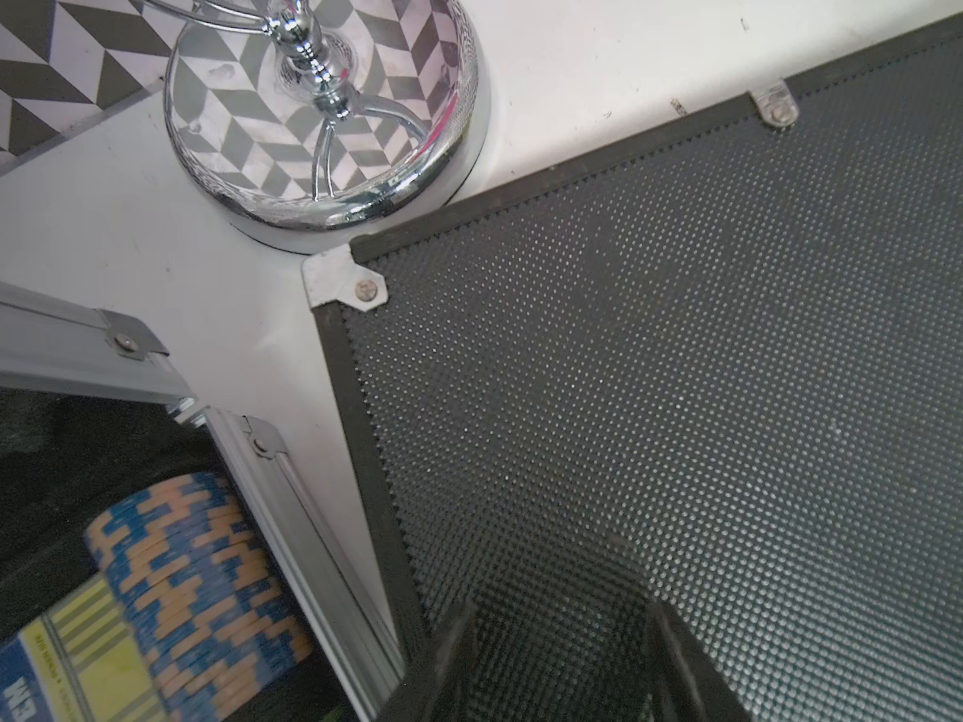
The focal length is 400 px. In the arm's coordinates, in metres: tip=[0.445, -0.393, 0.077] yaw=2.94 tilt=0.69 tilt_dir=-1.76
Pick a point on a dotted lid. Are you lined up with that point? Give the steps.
Dotted lid: pixel (743, 374)
Going straight down, the gripper lands at: (521, 593)
Error right in the picture ≈ 0.059 m
Error up in the picture ≈ 0.050 m
Picture right, in the arm's axes = (cos(yaw), sin(yaw)) = (cos(2.94), sin(2.94)) = (-0.980, 0.200)
Picture up, in the arm's axes = (-sin(yaw), cos(yaw)) = (-0.200, -0.980)
Move = error right × picture right + error up × picture up = 0.059 × (-0.980, 0.200) + 0.050 × (-0.200, -0.980) = (-0.068, -0.037) m
Goal = tip + move = (0.445, -0.393) + (-0.068, -0.037) = (0.377, -0.430) m
Length of the move = √((-0.068)² + (-0.037)²) = 0.077 m
Lined up (within 0.02 m)? 0.077 ≥ 0.02, so no
